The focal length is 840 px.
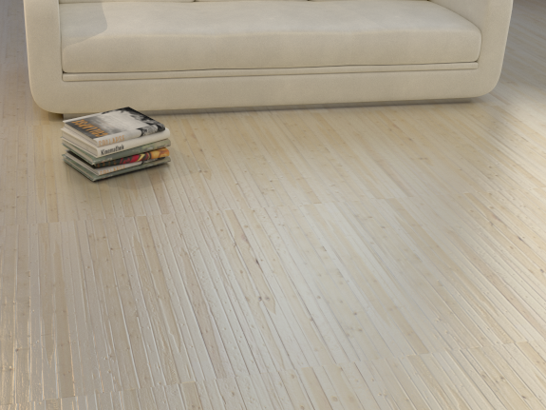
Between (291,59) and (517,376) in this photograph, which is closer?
(517,376)

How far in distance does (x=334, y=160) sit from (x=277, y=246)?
2.51ft

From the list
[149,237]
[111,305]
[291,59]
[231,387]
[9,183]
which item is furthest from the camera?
[291,59]

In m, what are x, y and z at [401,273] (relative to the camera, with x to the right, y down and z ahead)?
(0.39, 0.21, 2.54)

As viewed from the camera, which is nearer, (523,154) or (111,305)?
(111,305)

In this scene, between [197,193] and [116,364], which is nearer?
[116,364]

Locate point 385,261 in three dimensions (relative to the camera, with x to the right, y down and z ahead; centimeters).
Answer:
(35, 17, 261)

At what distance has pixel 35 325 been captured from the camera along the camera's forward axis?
2195 mm

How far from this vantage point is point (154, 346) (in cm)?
214

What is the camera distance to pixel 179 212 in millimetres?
2833

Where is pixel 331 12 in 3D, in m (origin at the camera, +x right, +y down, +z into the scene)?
(0.28, -0.90, 3.95)

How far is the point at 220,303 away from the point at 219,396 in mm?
398

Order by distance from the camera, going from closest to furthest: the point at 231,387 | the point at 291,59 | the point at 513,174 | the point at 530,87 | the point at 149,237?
the point at 231,387 < the point at 149,237 < the point at 513,174 < the point at 291,59 < the point at 530,87

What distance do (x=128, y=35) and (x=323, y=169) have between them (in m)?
1.00

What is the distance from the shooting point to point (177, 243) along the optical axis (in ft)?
8.66

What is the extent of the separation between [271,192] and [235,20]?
3.44 ft

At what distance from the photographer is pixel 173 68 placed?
3.56 metres

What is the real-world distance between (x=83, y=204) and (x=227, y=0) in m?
1.61

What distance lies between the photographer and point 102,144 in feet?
9.69

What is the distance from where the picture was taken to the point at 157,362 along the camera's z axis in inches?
81.9

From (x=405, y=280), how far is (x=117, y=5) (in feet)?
6.77

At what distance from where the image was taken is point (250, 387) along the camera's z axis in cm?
201

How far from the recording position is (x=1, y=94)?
3.81m
